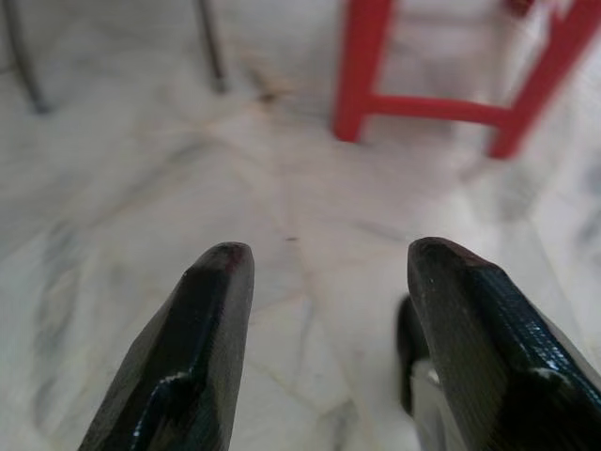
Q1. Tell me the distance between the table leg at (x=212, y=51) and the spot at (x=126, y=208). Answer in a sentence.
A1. It comes to 37.5cm.

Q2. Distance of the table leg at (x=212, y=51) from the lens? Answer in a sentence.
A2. The table leg at (x=212, y=51) sits about 76.4cm away.

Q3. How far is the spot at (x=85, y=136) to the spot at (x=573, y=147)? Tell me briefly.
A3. Just about 103.2cm.

